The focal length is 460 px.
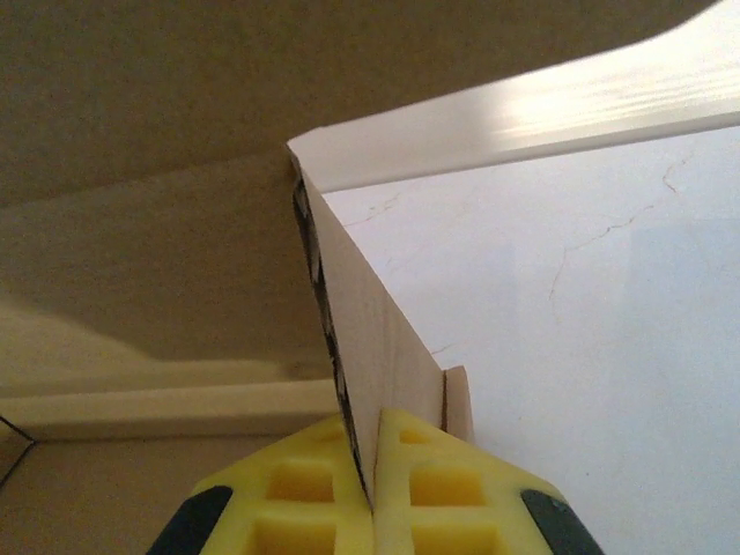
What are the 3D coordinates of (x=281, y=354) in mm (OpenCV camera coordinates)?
(-32, 28, 168)

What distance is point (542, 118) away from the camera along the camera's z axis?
42.1cm

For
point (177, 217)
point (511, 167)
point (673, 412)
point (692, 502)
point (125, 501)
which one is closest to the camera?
point (177, 217)

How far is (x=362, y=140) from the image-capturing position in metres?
0.46

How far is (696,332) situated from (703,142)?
0.22 m

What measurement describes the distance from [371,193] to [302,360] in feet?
0.94

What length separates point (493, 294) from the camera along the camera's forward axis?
293mm

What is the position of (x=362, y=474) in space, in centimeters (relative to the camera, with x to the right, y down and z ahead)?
(-0.1, 2.8, 6.5)

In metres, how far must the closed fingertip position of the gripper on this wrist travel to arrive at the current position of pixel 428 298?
0.22

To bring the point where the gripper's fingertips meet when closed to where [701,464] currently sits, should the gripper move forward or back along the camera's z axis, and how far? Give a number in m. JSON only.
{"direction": "forward", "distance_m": 0.092}

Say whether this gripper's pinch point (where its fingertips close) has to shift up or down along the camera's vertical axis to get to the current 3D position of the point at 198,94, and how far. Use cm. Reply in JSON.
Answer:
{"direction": "up", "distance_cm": 5.9}

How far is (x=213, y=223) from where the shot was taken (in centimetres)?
9.5

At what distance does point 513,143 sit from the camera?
0.44 meters

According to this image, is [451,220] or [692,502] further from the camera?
[451,220]

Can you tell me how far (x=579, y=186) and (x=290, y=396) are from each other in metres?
0.28

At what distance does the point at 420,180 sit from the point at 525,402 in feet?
0.84

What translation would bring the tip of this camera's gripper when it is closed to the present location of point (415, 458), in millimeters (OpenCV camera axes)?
(6, -5, -22)

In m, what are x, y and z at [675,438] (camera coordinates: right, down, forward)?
(0.135, 0.070, 0.196)

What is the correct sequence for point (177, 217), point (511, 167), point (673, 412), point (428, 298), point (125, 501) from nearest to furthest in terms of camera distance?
point (177, 217) < point (673, 412) < point (125, 501) < point (428, 298) < point (511, 167)

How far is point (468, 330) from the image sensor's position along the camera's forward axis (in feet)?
0.90

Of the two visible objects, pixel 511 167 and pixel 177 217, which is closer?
pixel 177 217

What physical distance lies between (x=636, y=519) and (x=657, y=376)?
0.242 feet

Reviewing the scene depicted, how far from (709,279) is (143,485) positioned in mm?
336

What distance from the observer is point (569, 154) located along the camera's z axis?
402 millimetres

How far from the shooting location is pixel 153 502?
23.3cm

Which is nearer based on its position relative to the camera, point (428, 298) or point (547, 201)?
point (428, 298)

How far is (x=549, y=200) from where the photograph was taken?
35.7 centimetres
